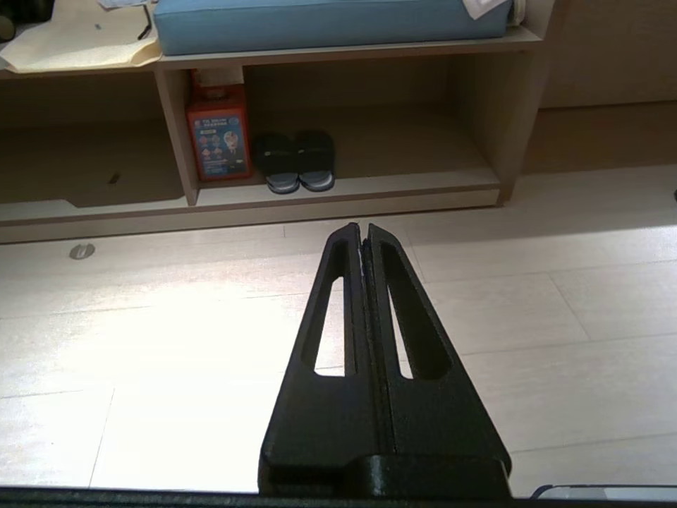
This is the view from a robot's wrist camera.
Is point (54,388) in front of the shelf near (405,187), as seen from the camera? yes
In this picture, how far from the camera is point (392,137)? 137.2 centimetres
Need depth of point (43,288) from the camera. 101.3 centimetres
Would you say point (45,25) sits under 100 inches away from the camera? yes
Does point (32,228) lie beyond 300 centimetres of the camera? no
